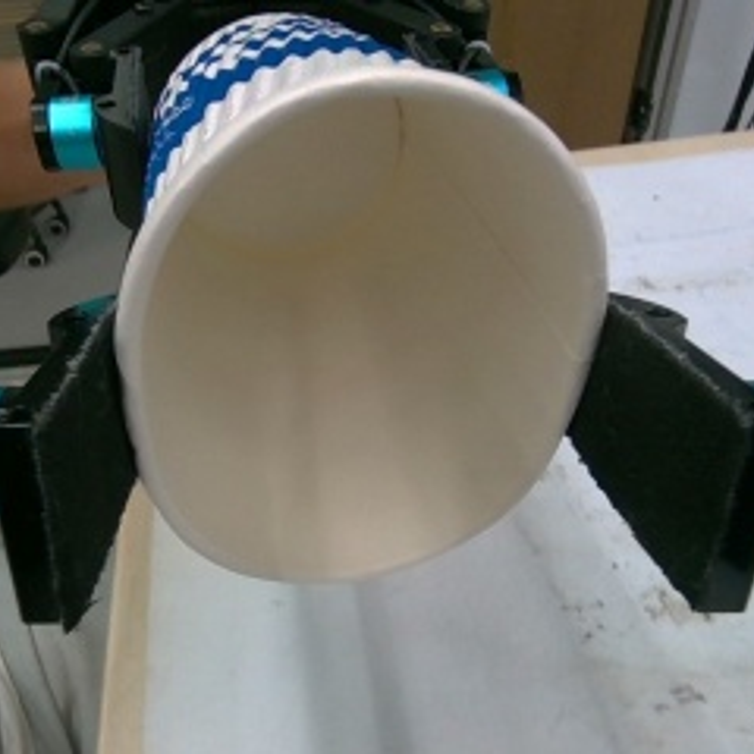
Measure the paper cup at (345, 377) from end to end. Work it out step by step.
Physical span ~ 7.7 cm
Endpoints: (304, 578), (410, 65)
Span in pixels = sqrt((410 - 304)**2 + (578 - 65)**2) = 524 px
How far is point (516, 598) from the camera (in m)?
0.234
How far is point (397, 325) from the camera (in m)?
0.146
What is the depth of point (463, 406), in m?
0.127
